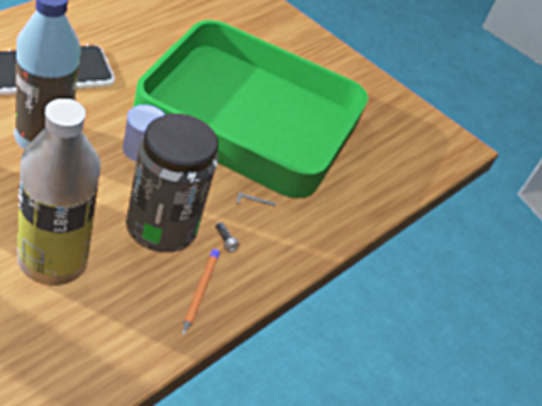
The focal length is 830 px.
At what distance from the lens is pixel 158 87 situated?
95.5 centimetres

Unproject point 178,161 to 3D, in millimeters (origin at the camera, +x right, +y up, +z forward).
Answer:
(-79, 36, 703)

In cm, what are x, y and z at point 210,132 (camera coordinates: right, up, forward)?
(-5.4, 6.3, 73.7)

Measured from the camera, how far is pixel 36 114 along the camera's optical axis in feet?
2.622

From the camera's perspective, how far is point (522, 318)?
6.905ft

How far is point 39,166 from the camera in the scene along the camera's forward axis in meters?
0.639

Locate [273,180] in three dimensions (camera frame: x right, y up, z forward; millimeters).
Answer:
(2, 24, 877)

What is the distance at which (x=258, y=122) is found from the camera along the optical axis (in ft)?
3.131

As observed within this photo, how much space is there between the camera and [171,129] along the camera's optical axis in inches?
28.66

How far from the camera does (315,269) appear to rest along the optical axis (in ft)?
2.705

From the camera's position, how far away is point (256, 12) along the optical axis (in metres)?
1.116

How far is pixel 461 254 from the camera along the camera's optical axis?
86.96 inches
